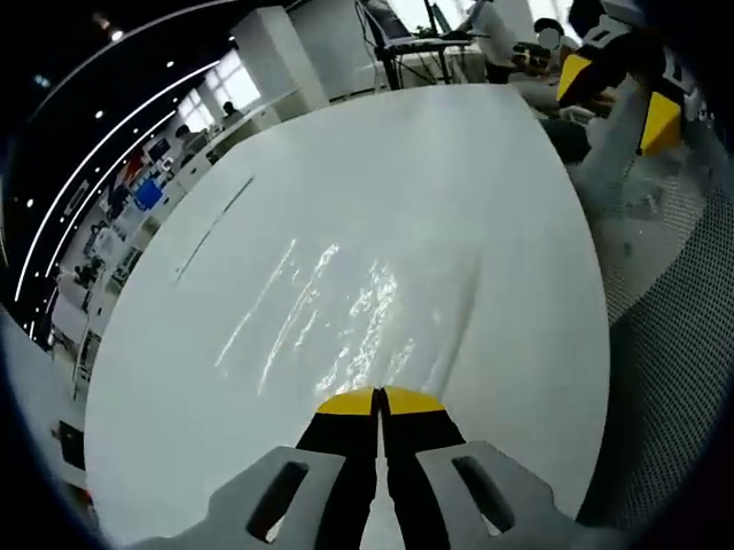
1. Work out which of the surface at (467,386) and the surface at (228,397) is closer to the camera.
The surface at (467,386) is closer.
2. In this picture, how far from the camera is the surface at (500,360)?
It's roughly 6 in from the lens.
3. What's the camera depth reading for the surface at (510,118)?
The depth is 13 in.
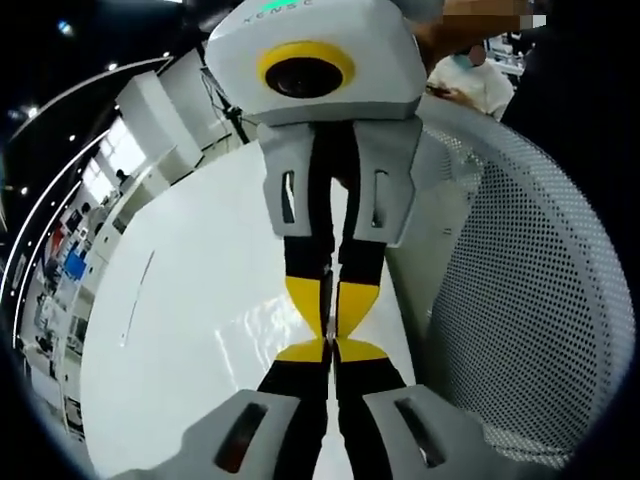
4. Work out which of the surface at (221,347) and the surface at (348,305) is closer to the camera.
The surface at (348,305) is closer.
5. In this picture, how far from the camera is the surface at (171,348)?
It's roughly 10 in from the lens.
6. What's the camera depth reading for the surface at (285,345)?
The depth is 8 in.
